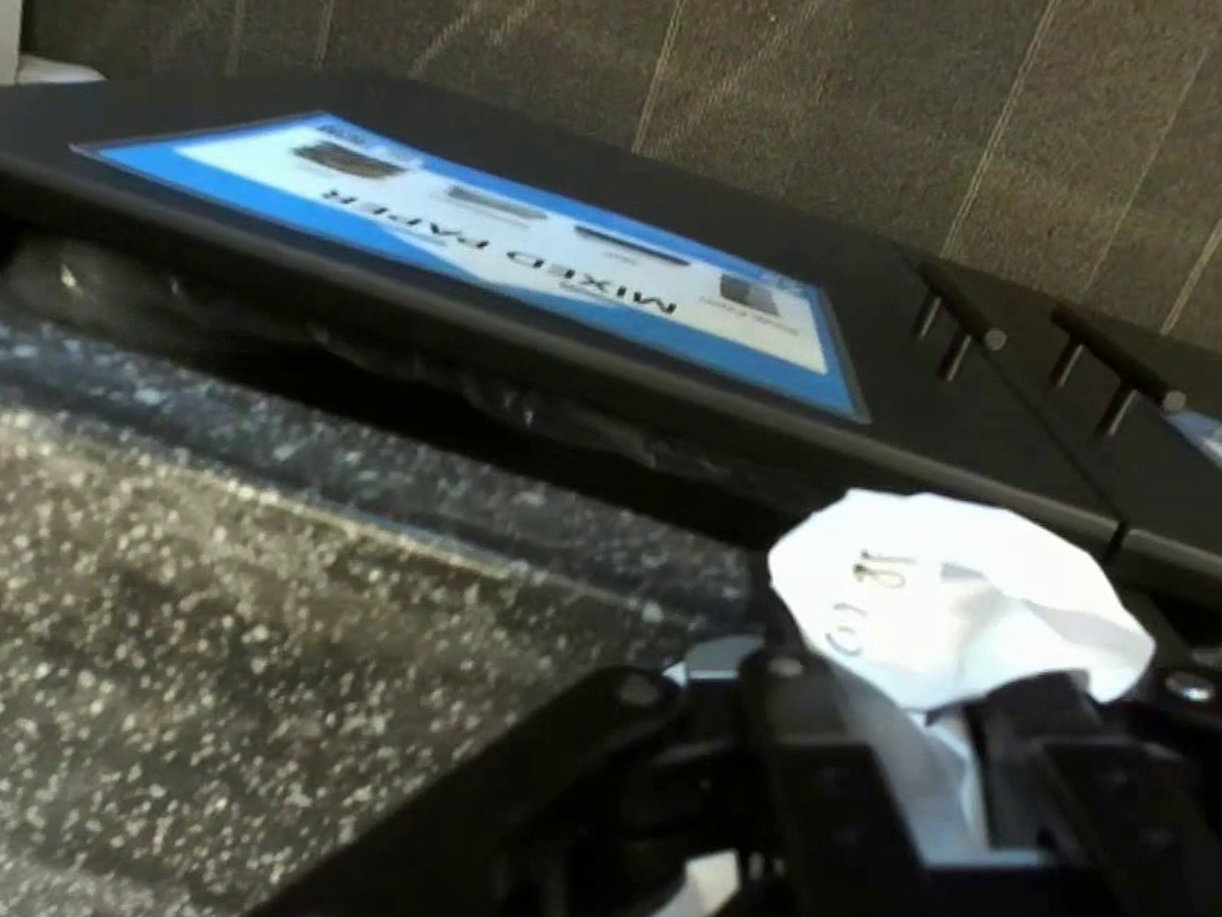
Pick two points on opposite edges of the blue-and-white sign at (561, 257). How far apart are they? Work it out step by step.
Real span ≈ 28.3 cm
Edges: (200, 133), (838, 352)
Apparent span = √((838 − 200)² + (352 − 133)²) = 675 px
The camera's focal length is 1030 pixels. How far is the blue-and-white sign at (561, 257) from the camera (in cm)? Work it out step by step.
Depth = focal length × real span ÷ apparent span = 1030 × 28.3 ÷ 675 = 43.2 cm
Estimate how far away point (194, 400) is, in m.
0.190
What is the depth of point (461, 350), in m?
0.348
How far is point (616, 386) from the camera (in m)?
0.347
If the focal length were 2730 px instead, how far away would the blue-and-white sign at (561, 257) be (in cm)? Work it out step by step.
Depth = focal length × real span ÷ apparent span = 2730 × 28.3 ÷ 675 = 114.5 cm
